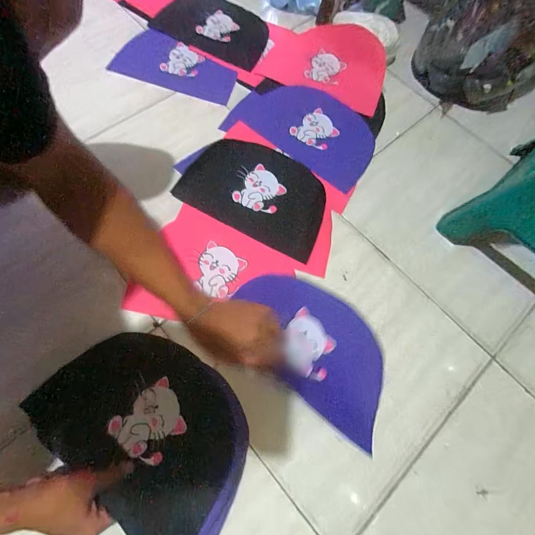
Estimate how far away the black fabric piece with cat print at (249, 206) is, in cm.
58.3
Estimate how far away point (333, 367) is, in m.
0.482
